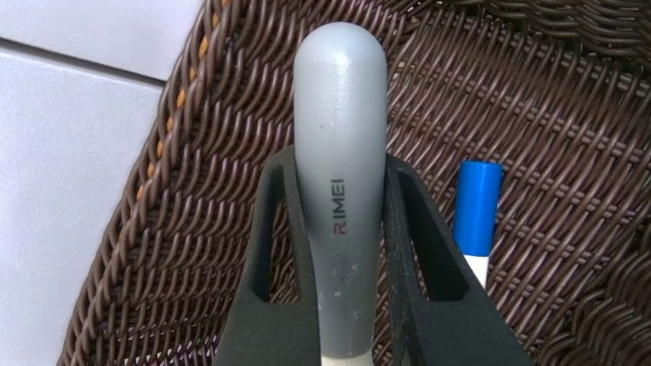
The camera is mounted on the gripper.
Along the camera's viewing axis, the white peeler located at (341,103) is 13 cm out.
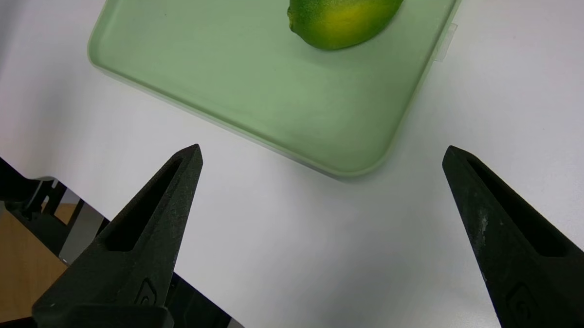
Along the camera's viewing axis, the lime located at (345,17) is 21 cm out.
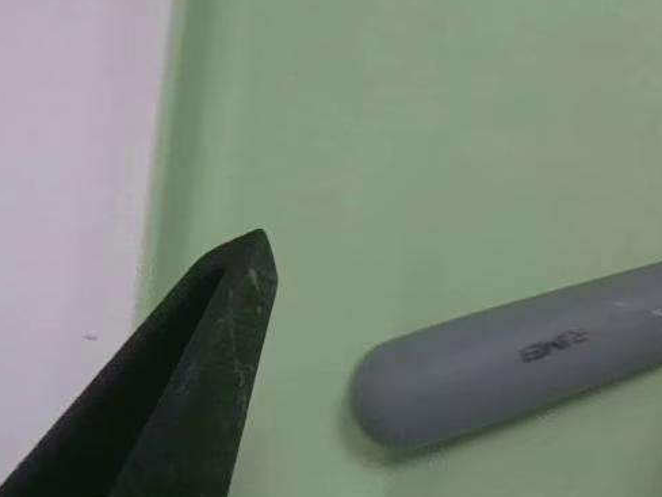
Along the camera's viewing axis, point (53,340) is 24 cm out.
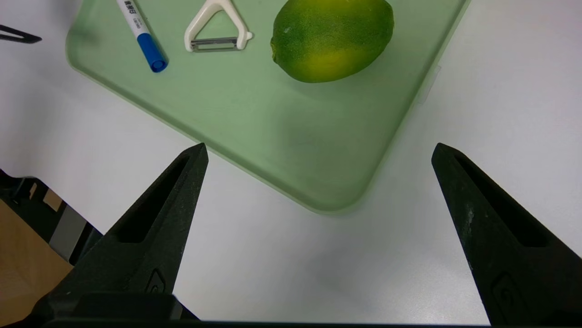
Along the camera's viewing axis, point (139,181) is 30 cm out.
